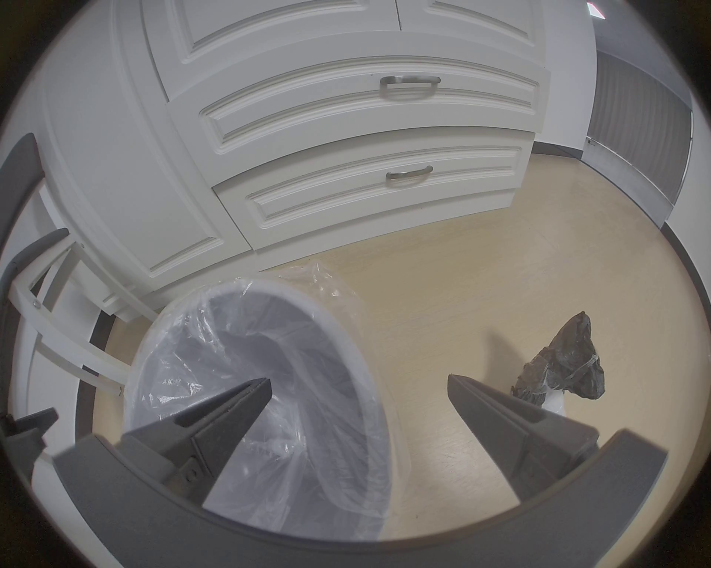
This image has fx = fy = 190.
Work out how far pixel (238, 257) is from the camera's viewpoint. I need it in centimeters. It's roughly 45 cm from the lens.
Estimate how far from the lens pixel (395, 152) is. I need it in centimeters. Close to 34 cm.
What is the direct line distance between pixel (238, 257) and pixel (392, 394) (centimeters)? I'd say 47 cm.
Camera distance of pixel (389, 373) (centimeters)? It's about 31 cm away.
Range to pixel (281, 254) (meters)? Roughly 0.49 m from the viewpoint.
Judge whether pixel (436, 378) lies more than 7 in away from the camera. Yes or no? Yes
